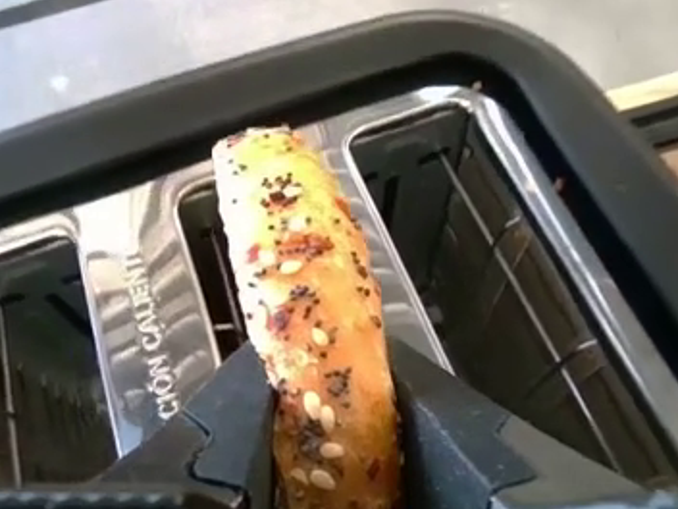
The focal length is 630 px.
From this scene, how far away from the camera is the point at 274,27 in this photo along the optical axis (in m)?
1.583

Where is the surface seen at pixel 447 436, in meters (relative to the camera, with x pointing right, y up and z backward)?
(0.012, -0.021, -0.073)

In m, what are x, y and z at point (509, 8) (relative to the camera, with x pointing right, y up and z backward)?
(0.413, 0.602, -1.571)

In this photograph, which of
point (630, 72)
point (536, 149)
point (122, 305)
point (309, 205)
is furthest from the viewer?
point (630, 72)

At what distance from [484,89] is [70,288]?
0.118 m

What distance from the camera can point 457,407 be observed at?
0.079 metres

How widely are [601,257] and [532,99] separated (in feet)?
0.134

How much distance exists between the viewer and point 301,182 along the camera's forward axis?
0.311 ft

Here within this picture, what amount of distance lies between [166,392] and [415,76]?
0.097m

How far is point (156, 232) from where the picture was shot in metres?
0.140

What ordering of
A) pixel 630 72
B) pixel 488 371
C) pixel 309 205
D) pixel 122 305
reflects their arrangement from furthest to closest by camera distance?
pixel 630 72
pixel 488 371
pixel 122 305
pixel 309 205

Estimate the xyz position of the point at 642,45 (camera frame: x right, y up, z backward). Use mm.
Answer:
(692, 480, -1500)

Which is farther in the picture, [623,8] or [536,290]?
[623,8]

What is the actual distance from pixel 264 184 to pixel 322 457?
41 mm

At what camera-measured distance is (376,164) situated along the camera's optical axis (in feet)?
0.550

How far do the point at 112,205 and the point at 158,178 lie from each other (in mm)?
13

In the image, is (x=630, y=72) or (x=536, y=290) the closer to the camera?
(x=536, y=290)

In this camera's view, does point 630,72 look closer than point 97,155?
No

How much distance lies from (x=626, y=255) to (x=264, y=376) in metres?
0.087

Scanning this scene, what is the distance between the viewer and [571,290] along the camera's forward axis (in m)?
0.145

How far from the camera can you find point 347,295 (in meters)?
0.087

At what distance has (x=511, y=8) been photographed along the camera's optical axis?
1572 mm

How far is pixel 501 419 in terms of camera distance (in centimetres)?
7.5
